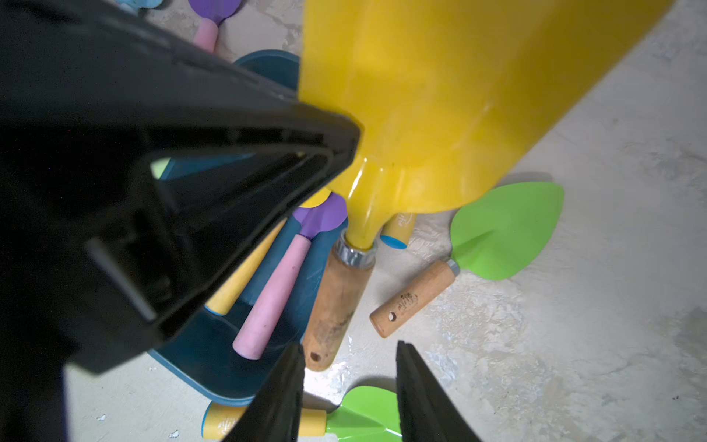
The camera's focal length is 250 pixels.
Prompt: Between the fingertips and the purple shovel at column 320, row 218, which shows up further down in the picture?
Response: The fingertips.

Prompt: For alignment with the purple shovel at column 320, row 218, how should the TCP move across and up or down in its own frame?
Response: 3.0cm to the left, then 2.2cm down.

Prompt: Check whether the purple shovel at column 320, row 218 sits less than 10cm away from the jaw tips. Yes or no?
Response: No.

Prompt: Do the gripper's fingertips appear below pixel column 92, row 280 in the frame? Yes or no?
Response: Yes.

